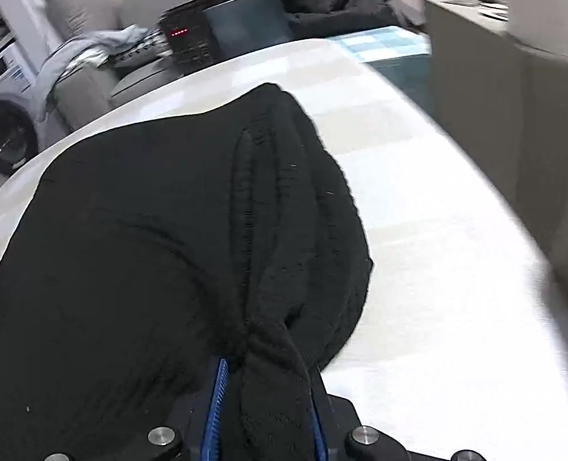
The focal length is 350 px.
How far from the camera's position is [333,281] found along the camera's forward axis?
15.6 centimetres

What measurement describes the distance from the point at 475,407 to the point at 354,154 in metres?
0.18

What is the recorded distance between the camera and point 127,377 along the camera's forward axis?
0.466 ft

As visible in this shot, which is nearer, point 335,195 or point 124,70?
point 335,195

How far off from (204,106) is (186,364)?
0.33 metres

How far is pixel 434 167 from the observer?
0.21 metres

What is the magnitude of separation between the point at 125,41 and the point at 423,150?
5.011 feet

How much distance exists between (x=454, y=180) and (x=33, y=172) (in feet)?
1.87

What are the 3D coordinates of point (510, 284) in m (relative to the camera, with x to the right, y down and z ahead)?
(0.107, 0.021, 0.138)

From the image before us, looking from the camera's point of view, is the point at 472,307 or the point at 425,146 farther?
the point at 425,146

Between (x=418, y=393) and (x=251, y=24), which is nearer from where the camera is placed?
(x=418, y=393)

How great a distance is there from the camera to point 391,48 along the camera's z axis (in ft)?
2.24

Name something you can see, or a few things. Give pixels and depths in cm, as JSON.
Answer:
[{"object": "table", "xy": [441, 247], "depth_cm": 16.4}, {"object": "washing machine", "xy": [3, 122], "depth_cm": 134.9}]

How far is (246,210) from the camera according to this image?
0.20 metres

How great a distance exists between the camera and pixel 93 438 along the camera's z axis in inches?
4.75

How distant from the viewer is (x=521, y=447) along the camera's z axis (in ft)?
0.29

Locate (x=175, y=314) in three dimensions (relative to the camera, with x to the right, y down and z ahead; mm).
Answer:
(-54, 41, 165)

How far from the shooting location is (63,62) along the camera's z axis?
1154 mm
